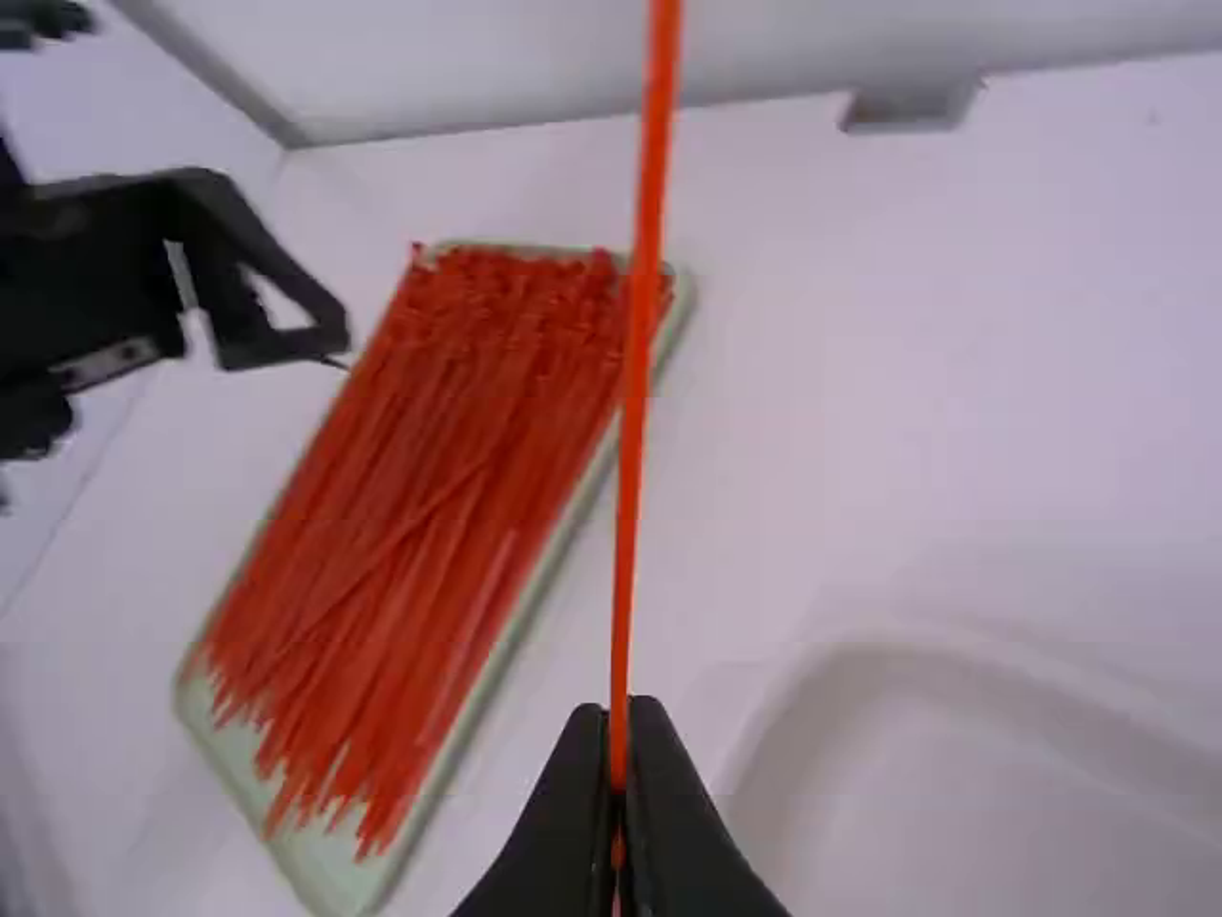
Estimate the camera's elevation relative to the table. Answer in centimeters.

About 27.8 cm.

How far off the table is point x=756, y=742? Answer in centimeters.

About 3.8 cm.

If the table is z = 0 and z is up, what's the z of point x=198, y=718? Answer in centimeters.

About 0.0 cm.

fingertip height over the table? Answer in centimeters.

About 19.4 cm.

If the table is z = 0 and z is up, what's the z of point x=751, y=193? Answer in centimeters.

About 0.0 cm.

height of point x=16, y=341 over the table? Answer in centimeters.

About 22.9 cm.

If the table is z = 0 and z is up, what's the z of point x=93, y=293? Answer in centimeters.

About 21.9 cm.

